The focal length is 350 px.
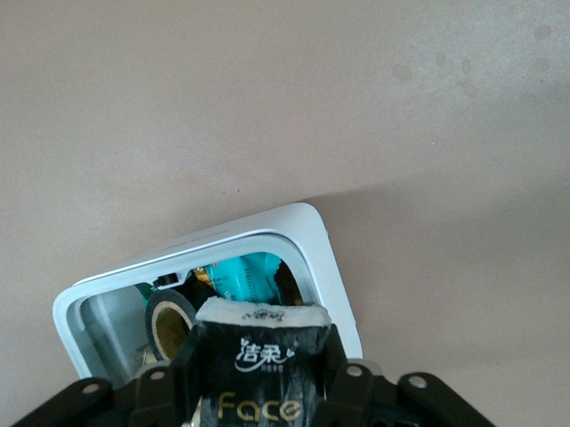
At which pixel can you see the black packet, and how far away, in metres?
(260, 374), 0.128 metres

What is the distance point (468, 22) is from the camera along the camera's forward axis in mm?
230

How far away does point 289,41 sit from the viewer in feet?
0.84

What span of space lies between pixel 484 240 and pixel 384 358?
126 millimetres

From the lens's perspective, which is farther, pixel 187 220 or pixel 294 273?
pixel 187 220

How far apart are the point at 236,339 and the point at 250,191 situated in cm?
16.8

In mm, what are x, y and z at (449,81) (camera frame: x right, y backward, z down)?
(113, -239, -93)

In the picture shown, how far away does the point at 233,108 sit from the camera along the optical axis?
27.4 centimetres

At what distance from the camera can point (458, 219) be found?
10.07 inches

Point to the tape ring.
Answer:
[169,320]

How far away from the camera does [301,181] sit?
275 mm

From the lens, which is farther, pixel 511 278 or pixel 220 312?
pixel 511 278

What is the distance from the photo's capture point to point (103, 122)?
0.30 m

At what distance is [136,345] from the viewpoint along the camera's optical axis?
9.24 inches

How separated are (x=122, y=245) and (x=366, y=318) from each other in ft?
0.76

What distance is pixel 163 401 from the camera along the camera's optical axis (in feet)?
0.31

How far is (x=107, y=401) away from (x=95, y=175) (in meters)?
0.26

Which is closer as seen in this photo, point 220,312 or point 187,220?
point 220,312

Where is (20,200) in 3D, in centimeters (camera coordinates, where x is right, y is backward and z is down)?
(-26.3, -33.6, -1.4)
